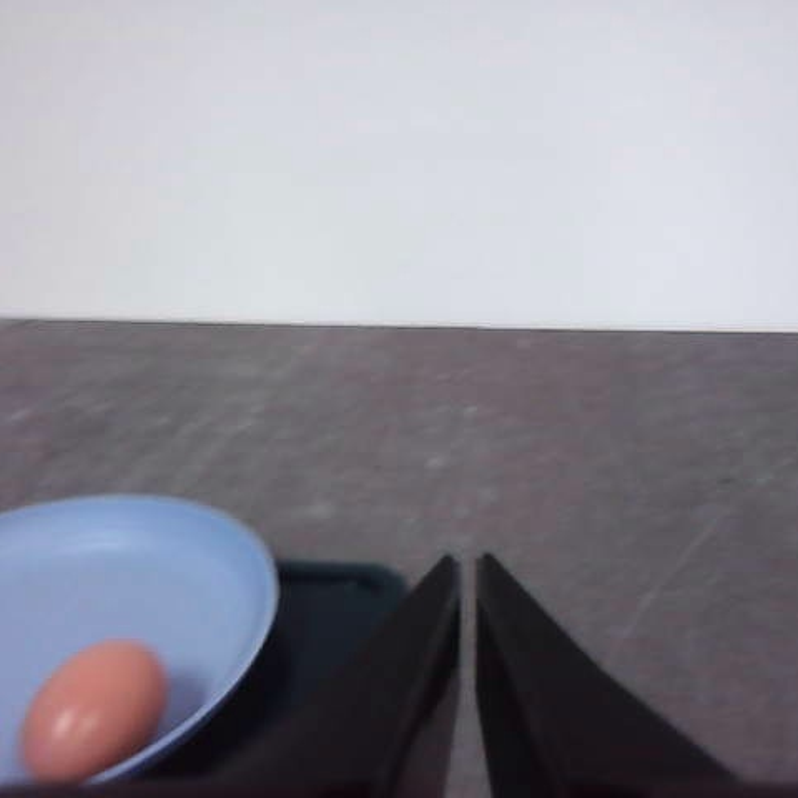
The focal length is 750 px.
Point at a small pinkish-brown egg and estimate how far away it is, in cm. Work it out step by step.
Position in the image: (97, 707)
Edges: (65, 663), (118, 761)
Size in pixels = √((118 - 65)² + (761 - 663)²) = 111 px
Real size ≈ 4.2 cm
Distance = focal length · real size / size in pixels = 750 · 4.2 / 111 = 28.4 cm
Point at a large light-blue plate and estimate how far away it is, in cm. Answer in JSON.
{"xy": [27, 586], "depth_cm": 37.3}
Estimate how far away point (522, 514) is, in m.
0.447
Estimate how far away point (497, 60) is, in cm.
64.6
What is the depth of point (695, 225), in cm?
69.2
